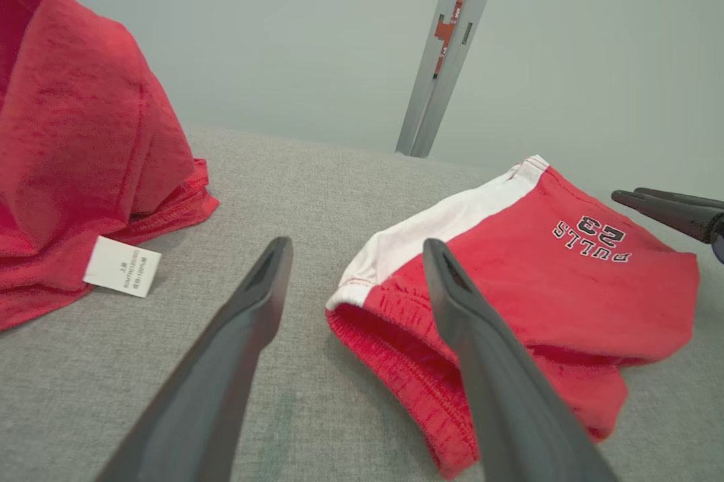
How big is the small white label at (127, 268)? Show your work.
True size ≈ 3.2 cm
Edges: (90, 258), (152, 276)
Apparent size = √((152 − 90)² + (276 − 258)²) = 65 px
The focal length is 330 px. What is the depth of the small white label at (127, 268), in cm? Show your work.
Depth = focal length × true size / apparent size = 330 × 3.2 / 65 = 16.2 cm
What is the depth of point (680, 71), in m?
0.611
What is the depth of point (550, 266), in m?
0.245
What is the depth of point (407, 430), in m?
0.150
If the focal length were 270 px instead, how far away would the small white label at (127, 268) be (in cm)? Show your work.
Depth = focal length × true size / apparent size = 270 × 3.2 / 65 = 13.3 cm
